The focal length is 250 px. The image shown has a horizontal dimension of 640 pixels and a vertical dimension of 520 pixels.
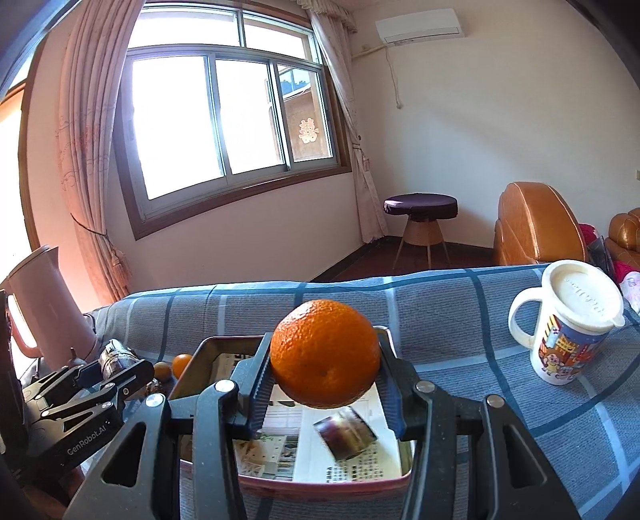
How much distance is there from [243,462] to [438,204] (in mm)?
1842

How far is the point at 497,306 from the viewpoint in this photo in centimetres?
22.4

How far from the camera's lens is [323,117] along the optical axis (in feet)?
6.104

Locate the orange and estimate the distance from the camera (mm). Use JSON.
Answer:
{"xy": [326, 352], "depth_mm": 89}

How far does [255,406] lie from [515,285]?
0.298m

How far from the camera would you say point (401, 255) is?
2042mm

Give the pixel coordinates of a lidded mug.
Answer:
[568, 324]

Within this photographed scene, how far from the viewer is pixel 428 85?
158.5 cm

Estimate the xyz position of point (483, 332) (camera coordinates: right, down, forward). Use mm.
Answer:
(175, 62, 222)

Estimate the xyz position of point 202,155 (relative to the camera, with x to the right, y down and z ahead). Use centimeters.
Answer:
(-69.0, -69.3, 116.8)

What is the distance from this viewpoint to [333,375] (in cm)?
8.8

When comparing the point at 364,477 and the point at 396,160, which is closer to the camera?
the point at 364,477

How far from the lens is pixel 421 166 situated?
79.94 inches

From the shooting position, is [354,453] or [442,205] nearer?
[354,453]

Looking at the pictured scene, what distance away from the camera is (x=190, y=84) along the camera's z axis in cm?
95.2

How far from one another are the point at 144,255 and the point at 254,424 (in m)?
1.208

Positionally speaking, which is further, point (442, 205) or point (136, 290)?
point (442, 205)

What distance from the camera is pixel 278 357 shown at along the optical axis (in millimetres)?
94

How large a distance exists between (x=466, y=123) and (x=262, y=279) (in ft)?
7.037
